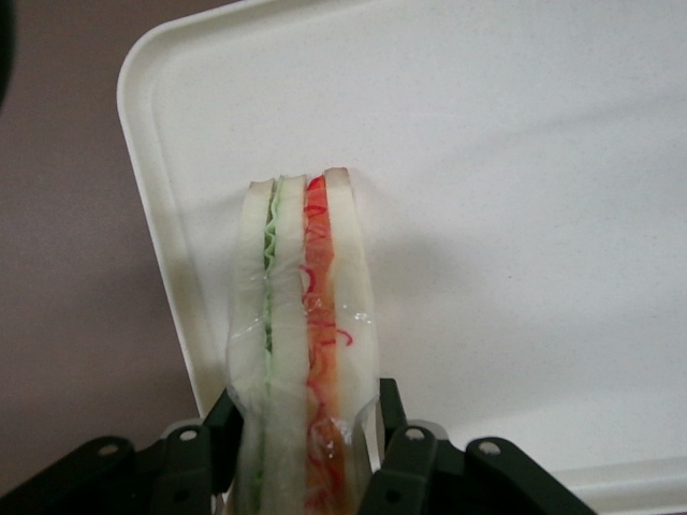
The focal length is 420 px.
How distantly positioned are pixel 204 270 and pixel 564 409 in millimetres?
191

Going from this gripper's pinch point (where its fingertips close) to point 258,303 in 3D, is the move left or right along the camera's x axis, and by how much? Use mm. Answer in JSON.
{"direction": "left", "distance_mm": 18}

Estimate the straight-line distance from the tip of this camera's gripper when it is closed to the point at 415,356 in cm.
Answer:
6.3

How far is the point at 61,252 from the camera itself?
8.64 inches

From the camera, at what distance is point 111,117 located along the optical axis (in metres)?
0.21

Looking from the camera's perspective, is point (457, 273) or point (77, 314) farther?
point (77, 314)

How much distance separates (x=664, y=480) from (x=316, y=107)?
0.805 feet

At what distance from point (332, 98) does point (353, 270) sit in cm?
9.1

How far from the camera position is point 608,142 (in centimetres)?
18.2

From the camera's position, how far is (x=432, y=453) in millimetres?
107

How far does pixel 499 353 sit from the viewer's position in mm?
202

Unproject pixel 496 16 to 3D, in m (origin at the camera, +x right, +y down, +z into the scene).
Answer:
(0.065, -0.107, 0.180)

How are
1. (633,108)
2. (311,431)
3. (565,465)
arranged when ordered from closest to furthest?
(311,431) → (633,108) → (565,465)

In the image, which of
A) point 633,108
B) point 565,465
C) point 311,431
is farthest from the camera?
point 565,465

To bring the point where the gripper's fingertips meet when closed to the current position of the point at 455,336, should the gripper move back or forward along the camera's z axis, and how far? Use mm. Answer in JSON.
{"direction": "forward", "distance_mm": 39}

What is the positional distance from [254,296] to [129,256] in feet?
0.36

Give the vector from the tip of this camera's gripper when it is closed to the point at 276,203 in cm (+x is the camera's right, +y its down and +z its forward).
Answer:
(-1.6, -7.6, 0.3)

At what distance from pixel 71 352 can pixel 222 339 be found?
0.293ft

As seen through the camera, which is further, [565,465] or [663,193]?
[565,465]

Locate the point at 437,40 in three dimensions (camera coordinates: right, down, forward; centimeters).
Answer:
(4.0, -9.9, 18.3)

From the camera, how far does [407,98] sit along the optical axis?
0.19 meters

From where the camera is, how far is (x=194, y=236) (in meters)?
0.21

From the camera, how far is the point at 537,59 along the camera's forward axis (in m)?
0.18

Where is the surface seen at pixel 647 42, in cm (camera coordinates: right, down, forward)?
(12.7, -9.3, 17.5)

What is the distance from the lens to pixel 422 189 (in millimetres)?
193

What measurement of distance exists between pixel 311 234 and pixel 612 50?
15.1 cm

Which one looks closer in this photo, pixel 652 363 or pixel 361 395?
pixel 361 395
